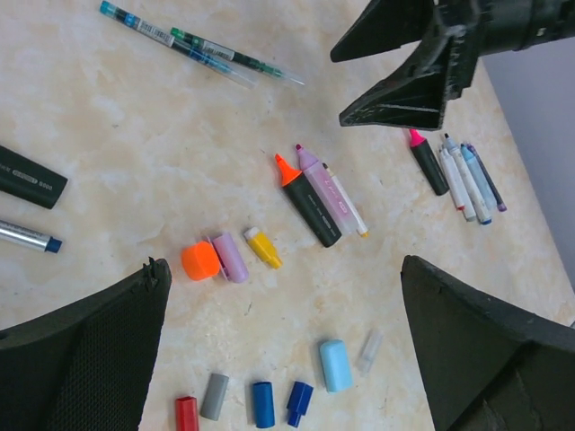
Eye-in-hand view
nearer of the spot at pixel (490, 113) and the spot at pixel (520, 315): The spot at pixel (520, 315)
extra camera distance the spot at pixel (112, 190) compared to the spot at pixel (434, 395): 6.6 in
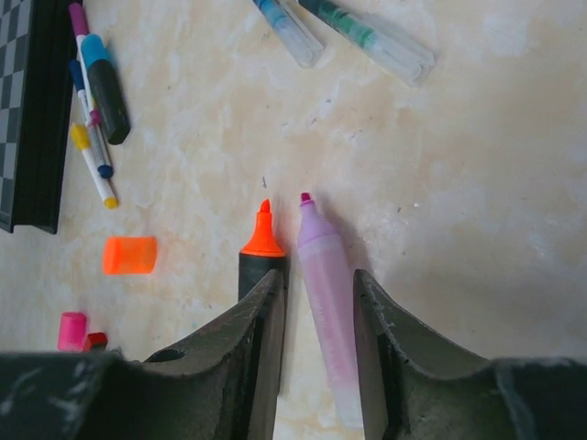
nearer of the spot at pixel (537, 124) and the spot at pixel (302, 180): The spot at pixel (537, 124)
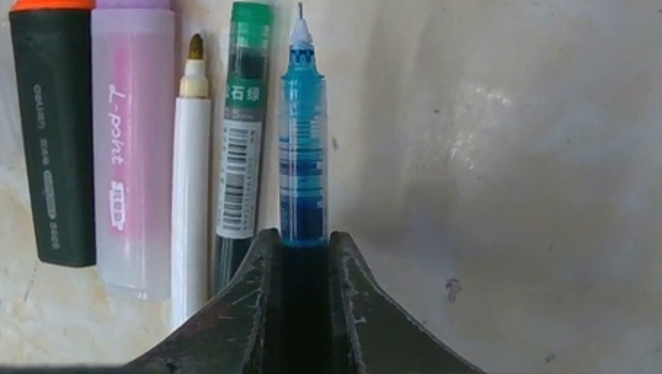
nearer of the spot at pixel (403, 208) and the spot at pixel (365, 361): The spot at pixel (365, 361)
